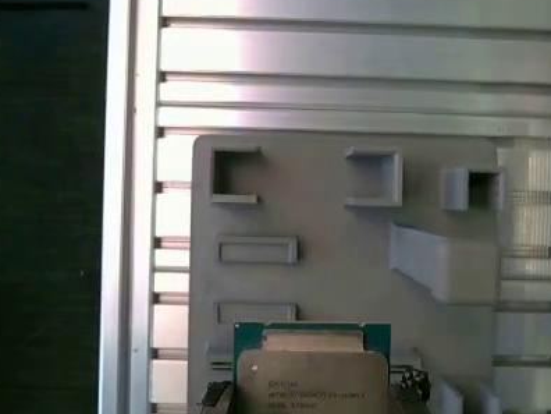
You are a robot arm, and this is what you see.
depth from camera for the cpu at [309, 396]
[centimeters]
15.5 centimetres
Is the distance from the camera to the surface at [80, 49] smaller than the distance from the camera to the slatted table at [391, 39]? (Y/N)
N
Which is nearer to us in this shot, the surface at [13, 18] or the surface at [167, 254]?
the surface at [167, 254]
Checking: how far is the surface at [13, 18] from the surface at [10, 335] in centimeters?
70.4 centimetres
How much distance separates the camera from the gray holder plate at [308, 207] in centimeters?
39.2 centimetres
